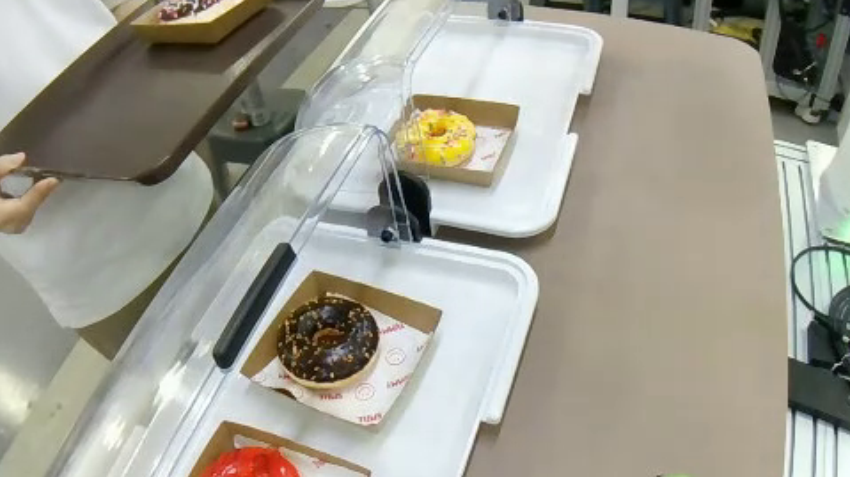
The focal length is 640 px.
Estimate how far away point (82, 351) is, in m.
1.742
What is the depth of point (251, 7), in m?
0.580
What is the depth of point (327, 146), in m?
0.486
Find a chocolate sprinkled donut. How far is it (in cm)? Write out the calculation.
Position in the image: (330, 337)
Opposite edges: (279, 341), (378, 341)
Apparent span = 378 - 279 = 99 px
Actual span ~ 8.9 cm
Depth = focal length * actual span / apparent span = 640 * 8.9 / 99 = 57.5 cm
